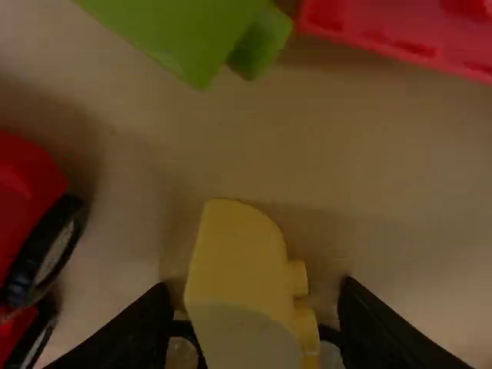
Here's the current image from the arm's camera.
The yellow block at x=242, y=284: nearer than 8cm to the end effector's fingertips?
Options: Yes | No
Yes
